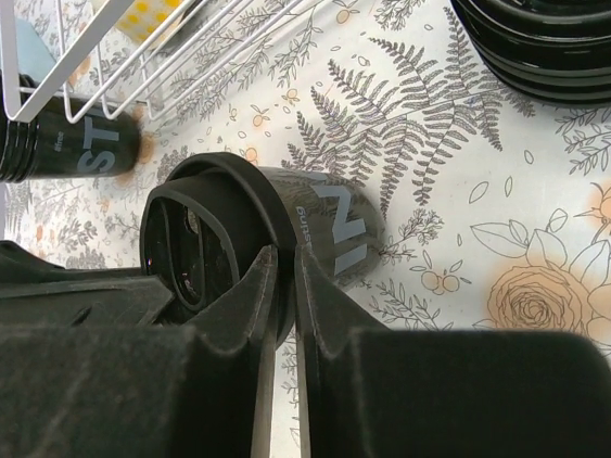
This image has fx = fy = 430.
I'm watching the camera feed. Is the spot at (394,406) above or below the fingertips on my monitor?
Below.
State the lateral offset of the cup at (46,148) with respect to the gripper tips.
18.8 cm to the left.
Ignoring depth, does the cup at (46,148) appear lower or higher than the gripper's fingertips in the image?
Higher.
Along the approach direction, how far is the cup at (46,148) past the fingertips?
About 15.9 cm.
